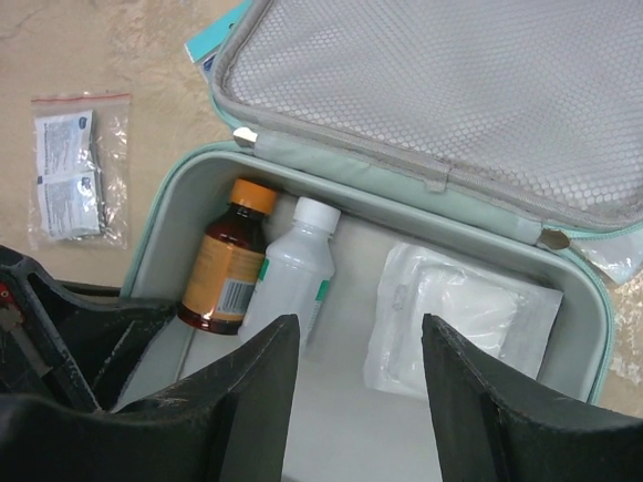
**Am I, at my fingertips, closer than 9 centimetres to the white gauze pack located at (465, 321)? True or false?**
false

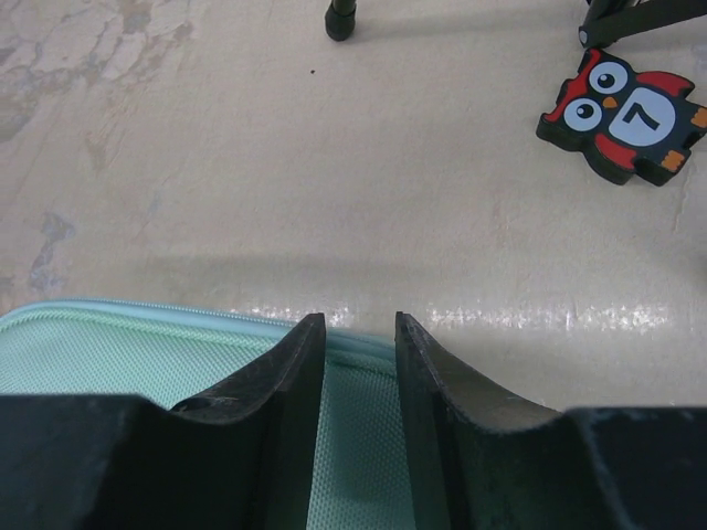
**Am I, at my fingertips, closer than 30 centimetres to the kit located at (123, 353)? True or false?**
true

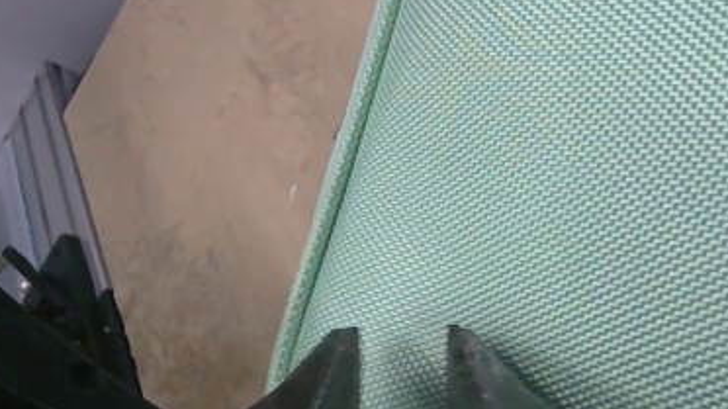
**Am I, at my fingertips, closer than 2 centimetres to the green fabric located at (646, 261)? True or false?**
false

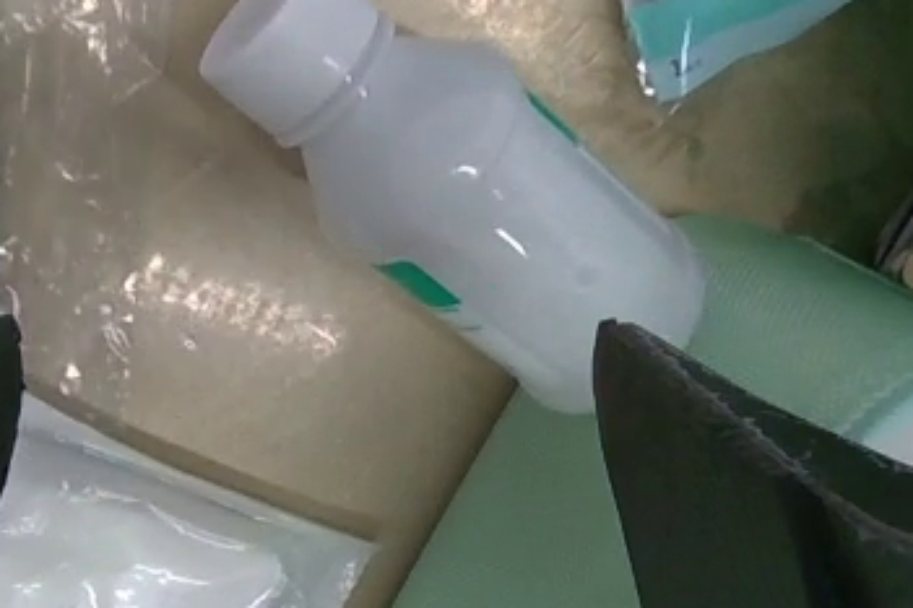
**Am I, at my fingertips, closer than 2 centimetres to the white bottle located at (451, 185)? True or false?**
false

